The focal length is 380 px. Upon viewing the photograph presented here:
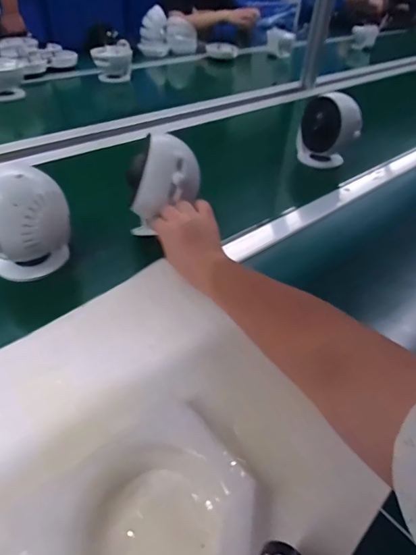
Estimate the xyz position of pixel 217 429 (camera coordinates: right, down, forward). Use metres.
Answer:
(0.009, 0.139, 0.344)

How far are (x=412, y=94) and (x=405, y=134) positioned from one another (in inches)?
5.16

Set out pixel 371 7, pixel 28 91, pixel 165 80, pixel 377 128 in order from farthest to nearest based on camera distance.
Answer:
pixel 371 7, pixel 165 80, pixel 377 128, pixel 28 91

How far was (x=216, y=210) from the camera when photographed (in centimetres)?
131.1

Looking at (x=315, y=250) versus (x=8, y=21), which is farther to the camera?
(x=8, y=21)

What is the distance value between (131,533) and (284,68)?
5.417 ft

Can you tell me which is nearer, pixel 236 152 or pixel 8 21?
pixel 236 152

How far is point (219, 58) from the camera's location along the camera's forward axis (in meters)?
1.352

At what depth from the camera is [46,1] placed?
1872 mm

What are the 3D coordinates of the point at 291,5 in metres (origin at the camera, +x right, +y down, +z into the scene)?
(0.403, -1.318, 1.826)

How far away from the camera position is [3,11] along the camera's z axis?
1.532 meters

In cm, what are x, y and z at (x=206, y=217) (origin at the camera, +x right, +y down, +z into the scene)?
(-0.2, -7.5, 47.4)

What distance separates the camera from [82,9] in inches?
79.13

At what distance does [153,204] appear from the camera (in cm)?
48.6

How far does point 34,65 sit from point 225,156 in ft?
1.999

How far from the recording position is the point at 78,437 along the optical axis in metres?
0.348

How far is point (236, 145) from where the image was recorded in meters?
1.096

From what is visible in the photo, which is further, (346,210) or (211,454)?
(346,210)

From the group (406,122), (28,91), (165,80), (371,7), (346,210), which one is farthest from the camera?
(371,7)

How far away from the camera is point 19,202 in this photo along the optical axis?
0.416m

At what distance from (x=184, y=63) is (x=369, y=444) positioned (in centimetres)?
153.5

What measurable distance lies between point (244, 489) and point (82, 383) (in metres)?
0.194

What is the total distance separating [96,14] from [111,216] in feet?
6.180
